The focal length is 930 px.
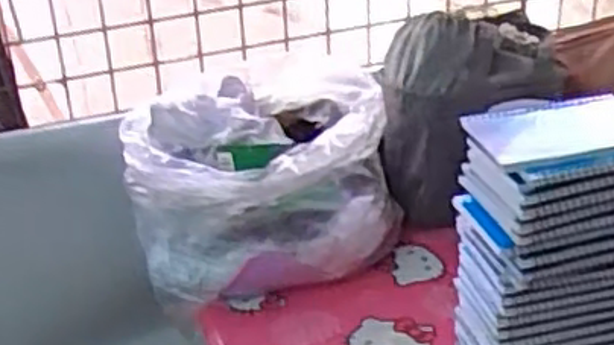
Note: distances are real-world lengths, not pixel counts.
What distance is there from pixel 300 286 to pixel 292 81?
24.2cm

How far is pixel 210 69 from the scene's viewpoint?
3.651 feet

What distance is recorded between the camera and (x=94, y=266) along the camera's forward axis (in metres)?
1.147

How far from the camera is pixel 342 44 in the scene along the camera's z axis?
1.193 m

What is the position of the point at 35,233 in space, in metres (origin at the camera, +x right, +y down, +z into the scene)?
(-0.329, 0.074, 1.117)

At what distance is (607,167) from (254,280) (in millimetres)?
435

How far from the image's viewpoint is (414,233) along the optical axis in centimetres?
112.2

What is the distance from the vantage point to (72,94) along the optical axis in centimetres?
111.8

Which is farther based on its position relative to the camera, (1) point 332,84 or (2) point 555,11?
(2) point 555,11

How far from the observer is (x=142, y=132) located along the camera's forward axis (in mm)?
1010

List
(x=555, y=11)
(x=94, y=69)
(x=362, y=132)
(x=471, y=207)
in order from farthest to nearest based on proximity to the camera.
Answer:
(x=555, y=11)
(x=94, y=69)
(x=362, y=132)
(x=471, y=207)

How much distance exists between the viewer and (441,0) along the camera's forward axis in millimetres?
1198

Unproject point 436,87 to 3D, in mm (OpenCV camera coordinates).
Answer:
(147, -96, 1066)

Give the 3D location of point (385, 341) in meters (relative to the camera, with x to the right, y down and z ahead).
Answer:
(0.080, 0.172, 0.954)

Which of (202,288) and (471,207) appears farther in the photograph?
(202,288)

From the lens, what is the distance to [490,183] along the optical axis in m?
0.714

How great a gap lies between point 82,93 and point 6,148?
0.113 m

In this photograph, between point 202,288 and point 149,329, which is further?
point 149,329

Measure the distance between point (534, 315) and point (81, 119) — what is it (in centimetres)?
58.5

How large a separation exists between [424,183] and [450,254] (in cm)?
9.0

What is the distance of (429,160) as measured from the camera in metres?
1.106

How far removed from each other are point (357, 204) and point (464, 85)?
7.46 inches

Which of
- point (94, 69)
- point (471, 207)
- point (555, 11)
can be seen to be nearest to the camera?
point (471, 207)
